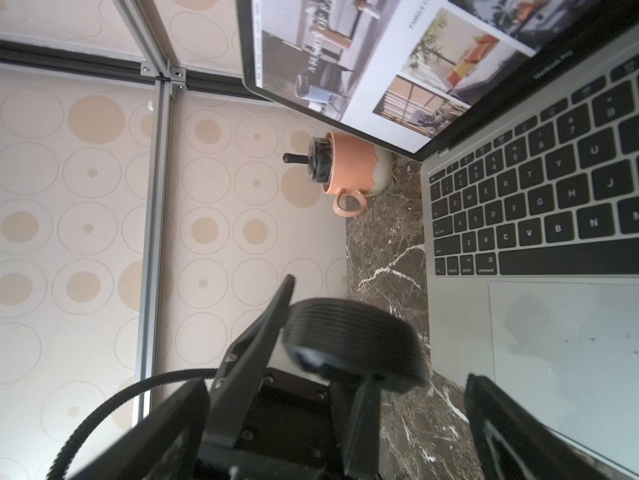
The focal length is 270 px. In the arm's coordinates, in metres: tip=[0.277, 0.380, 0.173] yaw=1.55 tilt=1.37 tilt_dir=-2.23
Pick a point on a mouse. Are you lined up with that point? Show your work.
Mouse: pixel (354, 345)
Spot straight below the gripper: (635, 365)
Offset right in the picture ~ 0.006 m, ignoring height (the point only appears left of the landing spot because of the viewpoint)
Offset up in the picture ~ 0.015 m
Picture right, in the arm's axes = (cos(yaw), sin(yaw)) = (cos(1.55), sin(1.55)) = (0.021, 1.000)
Picture up, in the arm's axes = (-sin(yaw), cos(yaw)) = (-1.000, 0.021)
Move = offset right * picture right + offset up * picture up = 0.006 * (0.021, 1.000) + 0.015 * (-1.000, 0.021) = (-0.015, 0.006) m
Goal = tip + move = (0.277, 0.380) + (-0.015, 0.006) = (0.262, 0.386) m
Distance to move = sqrt((-0.015)**2 + 0.006**2) = 0.016 m
Lined up (within 0.02 m)? 0.016 < 0.02, so yes
